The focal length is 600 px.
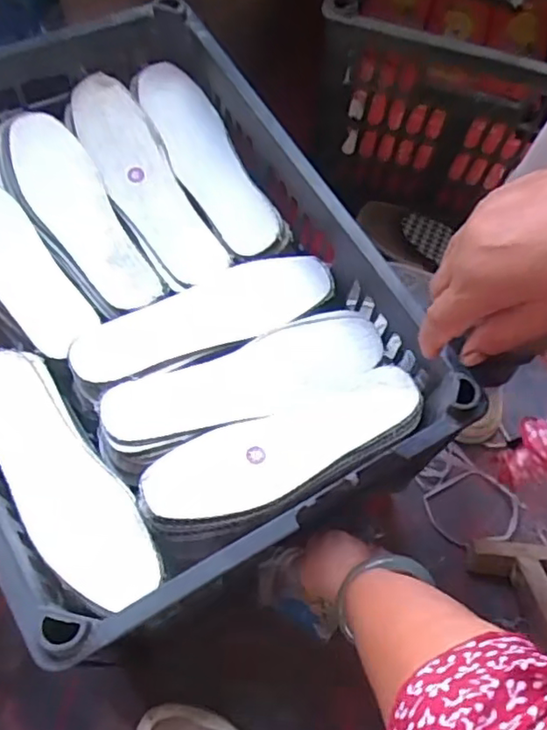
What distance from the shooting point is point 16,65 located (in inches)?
23.13

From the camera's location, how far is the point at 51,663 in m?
0.338

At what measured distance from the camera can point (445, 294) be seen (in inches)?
12.51

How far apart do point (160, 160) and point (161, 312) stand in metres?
0.167

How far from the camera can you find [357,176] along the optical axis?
821 millimetres

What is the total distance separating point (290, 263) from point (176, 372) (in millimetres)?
146

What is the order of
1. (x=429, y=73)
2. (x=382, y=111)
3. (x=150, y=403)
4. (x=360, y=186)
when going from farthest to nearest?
(x=360, y=186) > (x=382, y=111) > (x=429, y=73) > (x=150, y=403)

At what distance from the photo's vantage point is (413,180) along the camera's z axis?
2.670ft

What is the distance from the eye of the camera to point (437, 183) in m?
0.814

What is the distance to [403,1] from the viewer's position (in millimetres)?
917

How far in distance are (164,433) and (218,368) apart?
0.229 feet

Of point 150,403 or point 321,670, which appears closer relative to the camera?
point 150,403

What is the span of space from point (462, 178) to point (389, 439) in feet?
1.517

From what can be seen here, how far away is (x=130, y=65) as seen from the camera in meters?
0.646

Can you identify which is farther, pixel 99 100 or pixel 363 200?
pixel 363 200

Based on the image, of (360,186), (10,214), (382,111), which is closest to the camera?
(10,214)

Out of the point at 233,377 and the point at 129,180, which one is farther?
the point at 129,180

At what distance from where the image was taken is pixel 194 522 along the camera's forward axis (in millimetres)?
419

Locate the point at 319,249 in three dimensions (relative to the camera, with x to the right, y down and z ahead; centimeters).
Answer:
(4.2, -10.3, 55.6)

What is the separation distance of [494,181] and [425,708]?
0.682 m

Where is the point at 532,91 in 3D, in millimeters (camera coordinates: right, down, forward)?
(265, -278, 628)

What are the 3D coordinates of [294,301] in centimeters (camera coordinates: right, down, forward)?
(1.9, -5.5, 53.4)

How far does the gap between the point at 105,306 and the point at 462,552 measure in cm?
45.5
